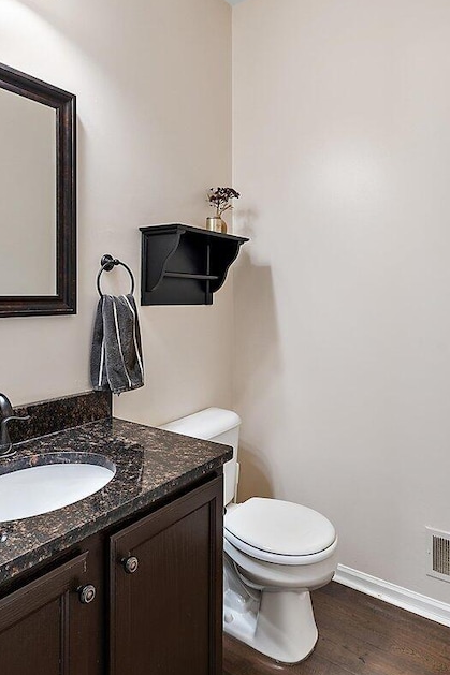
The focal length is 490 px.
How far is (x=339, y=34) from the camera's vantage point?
2056 millimetres

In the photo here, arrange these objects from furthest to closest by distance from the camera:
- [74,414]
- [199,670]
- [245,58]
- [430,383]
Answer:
[245,58], [430,383], [74,414], [199,670]

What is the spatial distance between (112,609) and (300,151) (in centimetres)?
190

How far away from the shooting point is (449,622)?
77.6 inches

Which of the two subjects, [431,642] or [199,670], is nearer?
[199,670]

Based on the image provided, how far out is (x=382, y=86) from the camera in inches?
77.4

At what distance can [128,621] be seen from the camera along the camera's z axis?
1.11 meters

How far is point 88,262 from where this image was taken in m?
1.68

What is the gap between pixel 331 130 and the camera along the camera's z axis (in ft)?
6.92

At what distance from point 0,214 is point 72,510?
2.84 feet

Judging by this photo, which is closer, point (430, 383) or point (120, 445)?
point (120, 445)

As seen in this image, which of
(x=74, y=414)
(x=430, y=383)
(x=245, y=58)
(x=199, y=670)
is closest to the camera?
(x=199, y=670)

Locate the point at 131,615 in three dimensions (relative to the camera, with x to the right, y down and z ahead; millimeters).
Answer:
(-203, 598, 1116)

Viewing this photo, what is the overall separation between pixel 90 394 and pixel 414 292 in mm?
1293

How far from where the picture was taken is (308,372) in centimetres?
227

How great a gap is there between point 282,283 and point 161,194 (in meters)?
0.71

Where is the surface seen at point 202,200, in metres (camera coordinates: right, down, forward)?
(-0.10, -0.63, 2.21)

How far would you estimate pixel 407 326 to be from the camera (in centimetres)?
199

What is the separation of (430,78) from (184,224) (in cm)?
111

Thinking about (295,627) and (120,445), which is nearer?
(120,445)

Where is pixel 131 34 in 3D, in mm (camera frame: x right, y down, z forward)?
(-352, -1141, 1774)

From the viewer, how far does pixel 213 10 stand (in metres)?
2.22

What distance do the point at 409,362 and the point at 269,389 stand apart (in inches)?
26.7
